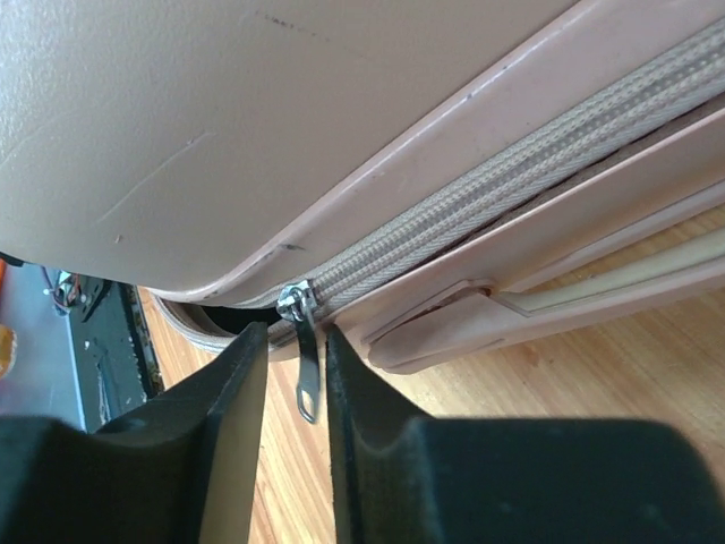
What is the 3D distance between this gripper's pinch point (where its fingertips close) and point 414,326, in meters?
0.05

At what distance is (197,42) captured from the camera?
0.09m

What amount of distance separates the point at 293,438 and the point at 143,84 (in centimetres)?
25.0

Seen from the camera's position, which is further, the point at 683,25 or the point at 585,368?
the point at 585,368

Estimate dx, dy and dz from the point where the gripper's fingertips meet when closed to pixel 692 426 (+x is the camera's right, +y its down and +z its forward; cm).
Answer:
(13.4, 3.4, 3.1)

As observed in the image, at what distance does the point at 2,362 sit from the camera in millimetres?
685

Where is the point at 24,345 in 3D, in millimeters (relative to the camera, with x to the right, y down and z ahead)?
(-508, 110, 681)

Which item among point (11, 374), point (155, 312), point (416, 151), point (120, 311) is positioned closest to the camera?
point (416, 151)

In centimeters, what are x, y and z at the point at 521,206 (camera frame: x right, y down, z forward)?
(4.0, -1.6, 12.7)

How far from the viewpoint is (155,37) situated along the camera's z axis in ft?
0.27

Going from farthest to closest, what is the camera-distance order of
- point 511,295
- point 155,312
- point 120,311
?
point 120,311 → point 155,312 → point 511,295

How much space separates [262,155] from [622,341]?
16.0 cm

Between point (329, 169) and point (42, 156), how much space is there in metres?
0.06

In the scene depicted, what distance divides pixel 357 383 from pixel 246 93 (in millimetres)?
61

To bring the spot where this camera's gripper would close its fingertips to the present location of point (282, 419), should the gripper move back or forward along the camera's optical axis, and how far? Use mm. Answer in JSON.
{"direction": "forward", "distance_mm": 158}

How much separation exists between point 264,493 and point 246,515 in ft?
0.79

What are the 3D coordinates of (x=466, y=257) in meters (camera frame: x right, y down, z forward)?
(0.028, -0.004, 0.139)

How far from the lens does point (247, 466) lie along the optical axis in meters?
0.09

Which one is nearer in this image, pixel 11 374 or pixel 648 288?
pixel 648 288

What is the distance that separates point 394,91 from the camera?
0.10 meters

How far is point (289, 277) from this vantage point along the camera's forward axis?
0.475 feet

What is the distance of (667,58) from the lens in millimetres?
100

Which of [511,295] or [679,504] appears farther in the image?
[511,295]

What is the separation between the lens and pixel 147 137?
0.319 ft

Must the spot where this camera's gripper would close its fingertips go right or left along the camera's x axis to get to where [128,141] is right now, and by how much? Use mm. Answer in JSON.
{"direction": "left", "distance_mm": 28}

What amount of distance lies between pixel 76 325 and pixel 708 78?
61.8cm

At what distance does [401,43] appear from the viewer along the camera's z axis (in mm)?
93
